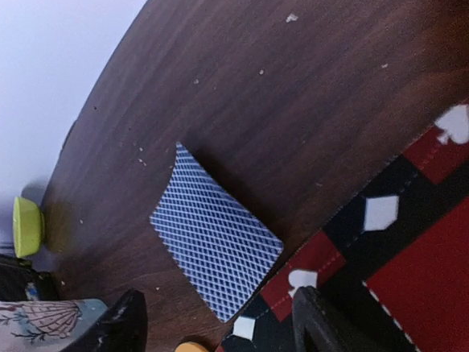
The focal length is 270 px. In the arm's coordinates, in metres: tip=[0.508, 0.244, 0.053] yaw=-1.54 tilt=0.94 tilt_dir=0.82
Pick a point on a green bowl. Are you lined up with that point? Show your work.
Green bowl: at (28, 217)
Spot straight below the gripper: (264, 286)
Gap right in the image ≈ -0.428 m
Gap up in the image ≈ 0.014 m
Image right, in the arm's axes = (cos(yaw), sin(yaw)) = (cos(-1.54), sin(-1.54)) = (0.031, -1.000)
Image up, in the arm's axes = (-sin(yaw), cos(yaw)) = (1.000, 0.031)
Move = gap right × image right + gap up × image up = -0.428 × (0.031, -1.000) + 0.014 × (1.000, 0.031) = (0.001, 0.428) m
New position = tip + move = (0.508, 0.244) + (0.001, 0.428) = (0.509, 0.672) m
Distance to move = √(0.001² + 0.428²) = 0.428 m
Lined up (within 0.02 m)? 0.428 ≥ 0.02, so no
